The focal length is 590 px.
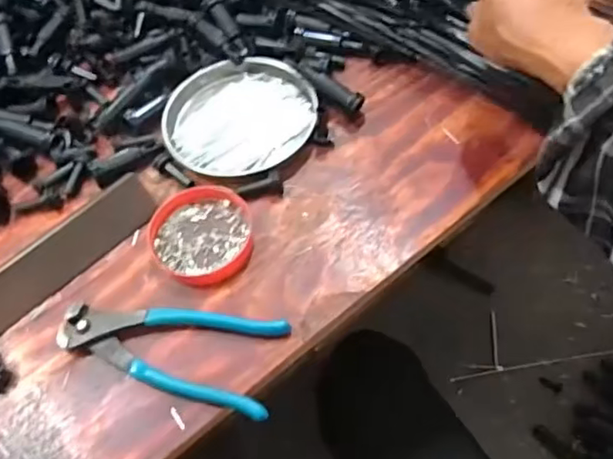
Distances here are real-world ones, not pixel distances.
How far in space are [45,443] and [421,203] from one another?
12.94 inches

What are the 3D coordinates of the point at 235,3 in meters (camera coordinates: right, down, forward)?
(-0.071, -0.225, 0.588)

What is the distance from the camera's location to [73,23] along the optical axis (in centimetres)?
59.8

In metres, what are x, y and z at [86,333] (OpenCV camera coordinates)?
(-0.158, 0.075, 0.426)

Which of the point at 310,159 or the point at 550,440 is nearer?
the point at 310,159

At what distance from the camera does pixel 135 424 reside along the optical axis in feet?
1.307

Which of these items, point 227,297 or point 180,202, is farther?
point 180,202

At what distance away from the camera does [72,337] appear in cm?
42.5

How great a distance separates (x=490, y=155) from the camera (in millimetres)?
504

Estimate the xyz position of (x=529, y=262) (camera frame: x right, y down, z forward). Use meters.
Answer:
(0.448, 0.066, 1.189)

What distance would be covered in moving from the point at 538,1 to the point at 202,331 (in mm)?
329

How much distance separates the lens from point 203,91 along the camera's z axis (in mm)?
559

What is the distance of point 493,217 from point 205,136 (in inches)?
33.49

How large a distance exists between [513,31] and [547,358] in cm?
91.6

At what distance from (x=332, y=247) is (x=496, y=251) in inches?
33.81

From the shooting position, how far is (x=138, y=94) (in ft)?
1.779

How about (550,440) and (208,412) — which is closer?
(208,412)

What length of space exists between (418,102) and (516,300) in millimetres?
779

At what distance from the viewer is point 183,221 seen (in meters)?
0.483

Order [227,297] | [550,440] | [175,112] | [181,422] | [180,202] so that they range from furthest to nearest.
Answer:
[550,440] → [175,112] → [180,202] → [227,297] → [181,422]

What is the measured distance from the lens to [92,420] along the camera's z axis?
0.403 m

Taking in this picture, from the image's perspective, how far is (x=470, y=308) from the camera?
1278 mm

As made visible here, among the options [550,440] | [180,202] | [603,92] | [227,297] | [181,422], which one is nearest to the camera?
[603,92]
